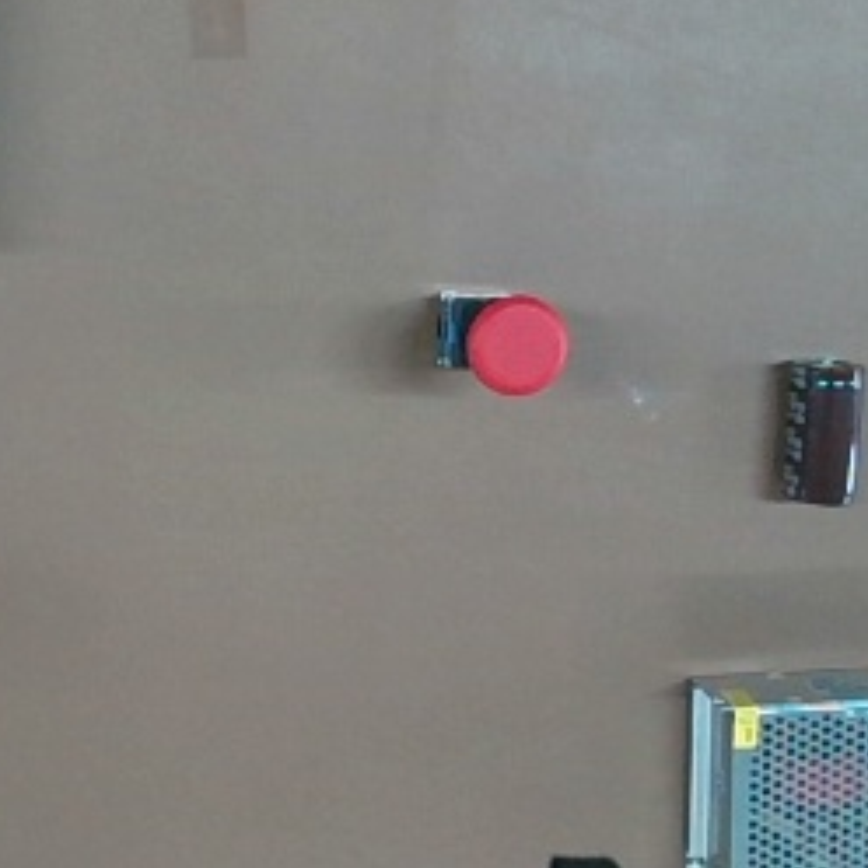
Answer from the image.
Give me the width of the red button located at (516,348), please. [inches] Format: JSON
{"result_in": 1.5}
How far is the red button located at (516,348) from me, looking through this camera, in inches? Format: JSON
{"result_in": 20.4}
